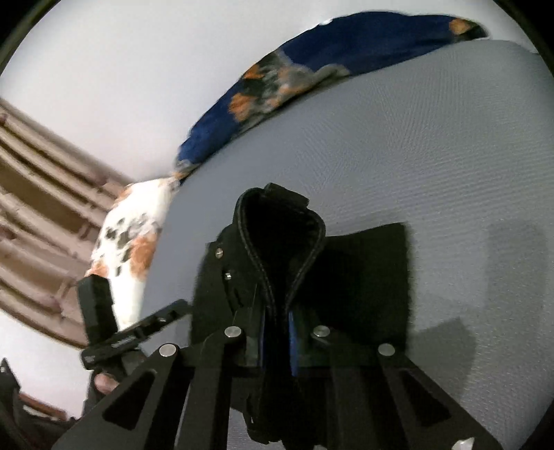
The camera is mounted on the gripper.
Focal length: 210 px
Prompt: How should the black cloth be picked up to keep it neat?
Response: Pinch it gently and lift slowly

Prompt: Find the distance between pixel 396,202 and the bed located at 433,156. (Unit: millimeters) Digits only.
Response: 72

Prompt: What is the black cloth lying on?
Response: A grey padded surface, like a bed

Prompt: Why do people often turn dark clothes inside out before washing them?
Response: To help reduce fading

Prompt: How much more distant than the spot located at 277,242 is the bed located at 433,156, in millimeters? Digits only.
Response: 46

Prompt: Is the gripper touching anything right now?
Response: Yes, its dark fingers appear to be touching the black cloth.

